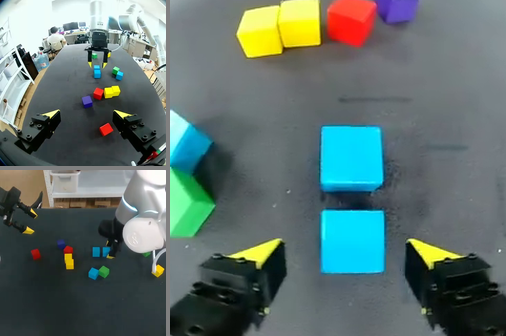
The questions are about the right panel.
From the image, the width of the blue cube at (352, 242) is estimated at 3.0 centimeters.
